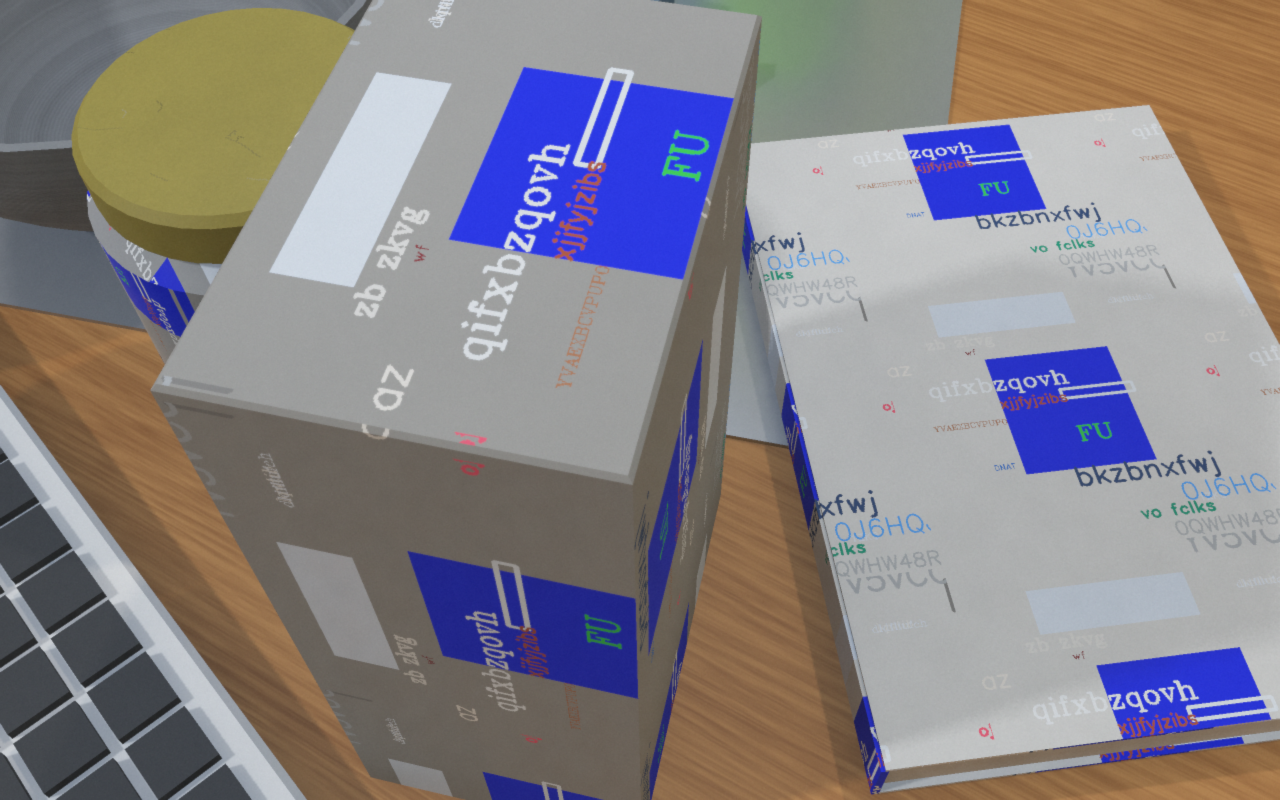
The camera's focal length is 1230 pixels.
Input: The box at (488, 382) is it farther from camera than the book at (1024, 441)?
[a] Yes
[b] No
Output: [b]
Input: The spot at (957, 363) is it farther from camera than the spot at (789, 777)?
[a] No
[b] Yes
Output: [b]
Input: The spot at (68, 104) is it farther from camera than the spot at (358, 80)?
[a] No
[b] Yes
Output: [b]
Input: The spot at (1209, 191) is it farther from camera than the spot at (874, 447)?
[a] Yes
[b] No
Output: [a]
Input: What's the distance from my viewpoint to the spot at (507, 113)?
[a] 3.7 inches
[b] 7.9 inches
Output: [b]
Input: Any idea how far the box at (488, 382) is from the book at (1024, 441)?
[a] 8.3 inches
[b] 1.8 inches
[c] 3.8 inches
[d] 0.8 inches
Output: [a]
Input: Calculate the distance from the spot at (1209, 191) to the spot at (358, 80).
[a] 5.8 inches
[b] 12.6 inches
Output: [b]
